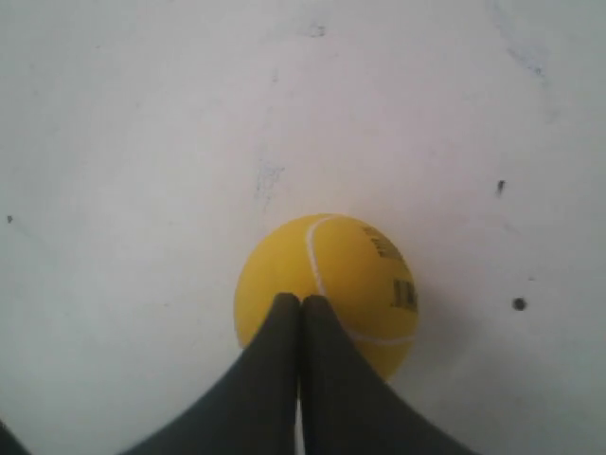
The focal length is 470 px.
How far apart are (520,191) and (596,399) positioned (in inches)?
3.01

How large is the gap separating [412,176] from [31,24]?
19.5 centimetres

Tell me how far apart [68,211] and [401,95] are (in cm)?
15.9

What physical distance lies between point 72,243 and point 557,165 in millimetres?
206

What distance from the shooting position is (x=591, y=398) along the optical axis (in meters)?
0.164

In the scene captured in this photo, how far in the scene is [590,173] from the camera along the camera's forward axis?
165mm

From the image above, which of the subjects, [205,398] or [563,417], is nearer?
[205,398]

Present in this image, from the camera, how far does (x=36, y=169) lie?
0.735ft

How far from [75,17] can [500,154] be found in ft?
0.651

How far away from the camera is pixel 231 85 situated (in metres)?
0.200

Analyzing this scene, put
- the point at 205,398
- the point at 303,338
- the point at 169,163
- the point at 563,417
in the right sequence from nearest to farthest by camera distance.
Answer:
the point at 205,398 < the point at 303,338 < the point at 563,417 < the point at 169,163

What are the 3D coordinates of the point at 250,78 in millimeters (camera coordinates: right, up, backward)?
(-22, 55, -198)

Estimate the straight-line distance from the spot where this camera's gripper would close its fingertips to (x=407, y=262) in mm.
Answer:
74

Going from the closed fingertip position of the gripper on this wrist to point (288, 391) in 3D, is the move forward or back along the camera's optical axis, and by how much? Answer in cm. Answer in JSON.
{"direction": "back", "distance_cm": 4.4}

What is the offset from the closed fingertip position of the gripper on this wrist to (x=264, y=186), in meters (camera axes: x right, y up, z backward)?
(-0.015, 0.041, -0.075)

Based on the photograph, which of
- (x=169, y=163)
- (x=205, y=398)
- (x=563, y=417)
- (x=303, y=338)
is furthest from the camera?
(x=169, y=163)

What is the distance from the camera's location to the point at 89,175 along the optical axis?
217mm

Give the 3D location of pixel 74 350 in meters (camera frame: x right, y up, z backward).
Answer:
(-0.104, -0.065, -0.215)

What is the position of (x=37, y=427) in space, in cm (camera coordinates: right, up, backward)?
(-12.3, -10.2, -21.9)

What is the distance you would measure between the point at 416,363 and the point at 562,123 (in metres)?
0.102

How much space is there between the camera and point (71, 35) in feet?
0.727

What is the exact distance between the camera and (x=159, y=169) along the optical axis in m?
0.208

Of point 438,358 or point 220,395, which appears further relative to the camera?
point 438,358

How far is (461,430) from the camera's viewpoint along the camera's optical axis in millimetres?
174

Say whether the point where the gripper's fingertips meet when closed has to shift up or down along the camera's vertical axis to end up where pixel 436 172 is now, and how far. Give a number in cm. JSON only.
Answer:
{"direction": "up", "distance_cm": 4.5}

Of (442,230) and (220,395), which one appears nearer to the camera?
(220,395)

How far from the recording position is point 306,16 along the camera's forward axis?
193 millimetres
